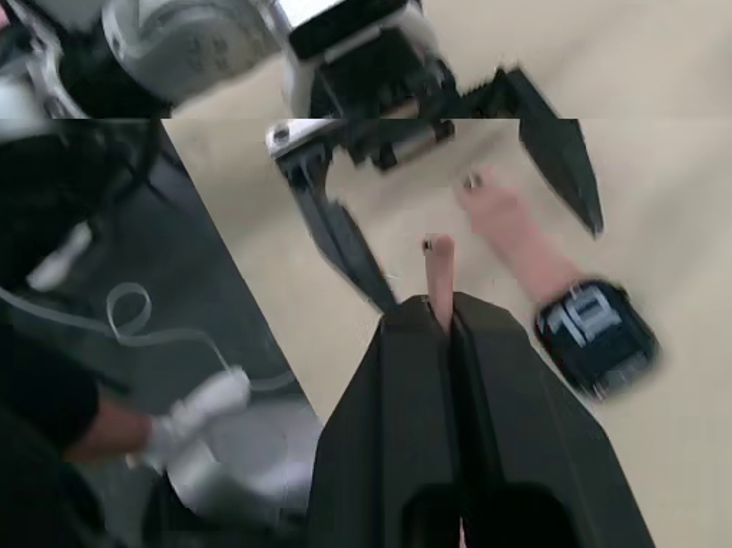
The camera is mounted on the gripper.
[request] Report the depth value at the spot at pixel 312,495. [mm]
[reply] 63 millimeters
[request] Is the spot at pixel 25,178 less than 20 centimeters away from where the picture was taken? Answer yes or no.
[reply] no
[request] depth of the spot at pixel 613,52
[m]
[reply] 0.288 meters
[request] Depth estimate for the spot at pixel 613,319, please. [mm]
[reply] 214 millimeters
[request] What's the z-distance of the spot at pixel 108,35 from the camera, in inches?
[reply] 10.6 inches
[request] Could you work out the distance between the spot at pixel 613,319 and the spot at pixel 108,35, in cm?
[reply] 26.1 centimeters
